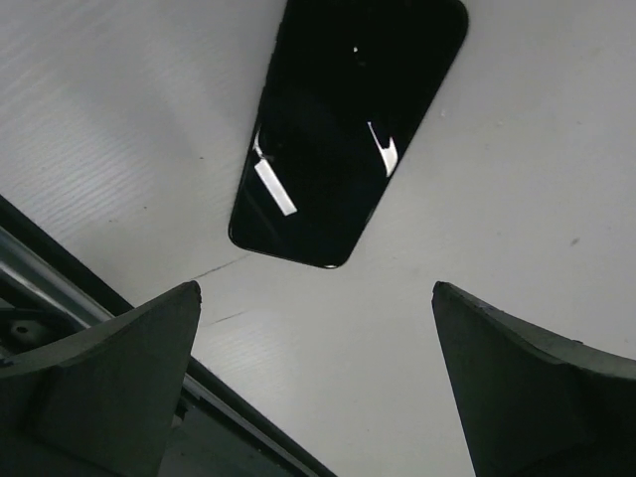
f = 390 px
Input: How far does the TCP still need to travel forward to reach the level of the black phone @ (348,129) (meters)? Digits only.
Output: 0.075
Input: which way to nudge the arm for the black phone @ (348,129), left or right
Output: right
